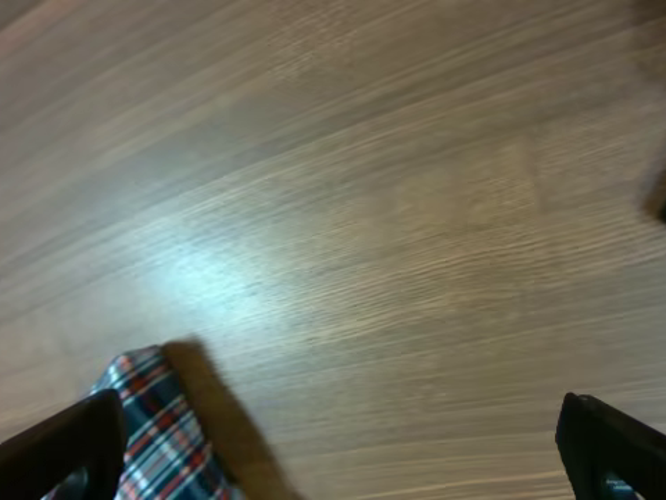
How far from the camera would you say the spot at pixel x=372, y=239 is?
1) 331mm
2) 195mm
1) 331mm
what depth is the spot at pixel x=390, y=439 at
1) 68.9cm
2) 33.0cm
2) 33.0cm
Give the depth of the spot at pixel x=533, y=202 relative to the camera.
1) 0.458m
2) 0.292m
2) 0.292m
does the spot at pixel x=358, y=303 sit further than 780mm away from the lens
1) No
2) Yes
1) No
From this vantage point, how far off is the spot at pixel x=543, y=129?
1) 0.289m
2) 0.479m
1) 0.289m
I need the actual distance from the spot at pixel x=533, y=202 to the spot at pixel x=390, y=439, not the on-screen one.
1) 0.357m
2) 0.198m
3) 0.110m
2) 0.198m
